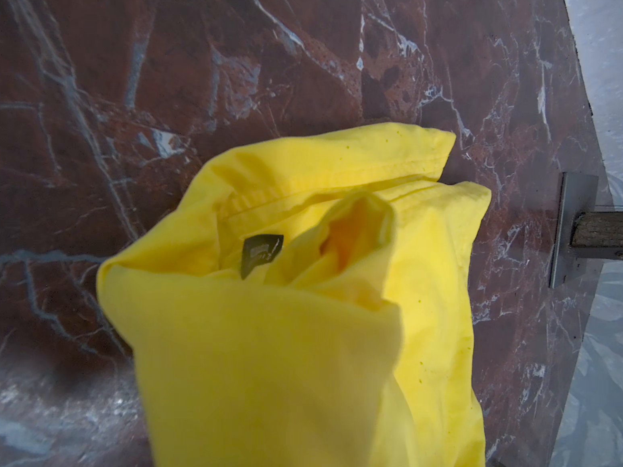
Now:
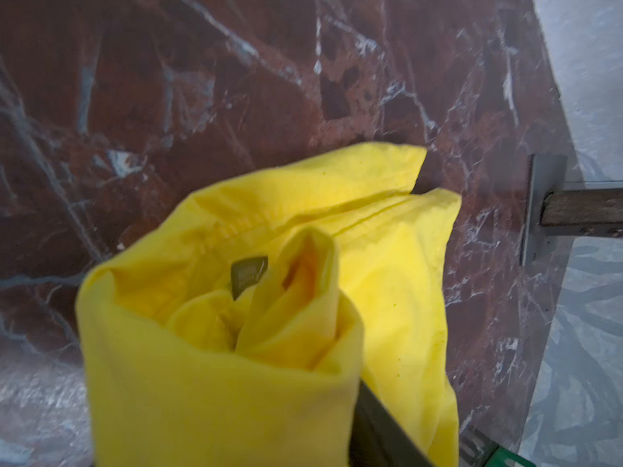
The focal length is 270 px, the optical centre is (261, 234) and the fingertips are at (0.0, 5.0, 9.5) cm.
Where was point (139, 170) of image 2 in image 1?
[181, 153]
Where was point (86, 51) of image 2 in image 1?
[139, 26]
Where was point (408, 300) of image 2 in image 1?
[433, 298]
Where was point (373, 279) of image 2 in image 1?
[398, 270]
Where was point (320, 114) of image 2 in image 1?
[360, 111]
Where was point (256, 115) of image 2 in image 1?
[298, 106]
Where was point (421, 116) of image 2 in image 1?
[458, 123]
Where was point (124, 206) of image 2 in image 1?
[165, 188]
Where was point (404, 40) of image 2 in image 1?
[443, 44]
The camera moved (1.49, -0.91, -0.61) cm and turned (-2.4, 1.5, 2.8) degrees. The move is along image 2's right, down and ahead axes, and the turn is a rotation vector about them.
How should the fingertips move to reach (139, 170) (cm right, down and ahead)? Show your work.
In image 1: (181, 153)
Lens distortion: small
Corrected for the turn = (181, 153) rotated by (2.4, -1.5, -2.8) degrees = (168, 144)
Shift in x = 168 − 139 = 29 px
Pixels from centre = 168 − 261 = -93 px
Depth = (focal length × move right − pixels from centre × move ahead) / shift = (270 × 1.49 − (-93) × (-0.61)) / 29 = (402.3 − 56.73) / 29 = 345.57 / 29 = 11.9 cm
Right of the camera ≈ -5.4 cm
Down from the camera ≈ -2.6 cm
Offset = (right, down, depth) − fingertips = (-5.4, -2.6, 11.9) − (0.0, 5.0, 9.5) = (-5.4, -7.6, 2.4) cm
Is that point where the fingertips would close? no
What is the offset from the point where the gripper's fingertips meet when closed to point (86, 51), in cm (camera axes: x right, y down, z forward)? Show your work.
In image 1: (139, 26)
Lens distortion: small
Corrected for the turn = (139, 26) rotated by (2.4, -1.5, -2.8) degrees = (115, 11)
Shift in y = 11 − 51 = -40 px
Pixels from centre = 11 − 234 = -223 px
Depth = (focal length × move down − pixels from centre × move ahead) / shift = (270 × (-0.91) − (-223) × (-0.61)) / (-40) = (-245.7 − 136.03) / (-40) = -381.73 / (-40) = 9.5 cm
Right of the camera ≈ -6.2 cm
Down from the camera ≈ -6.1 cm
Offset = (right, down, depth) − fingertips = (-6.2, -6.1, 9.5) − (0.0, 5.0, 9.5) = (-6.2, -11.1, 0.0) cm
Is that point where the fingertips would close? no
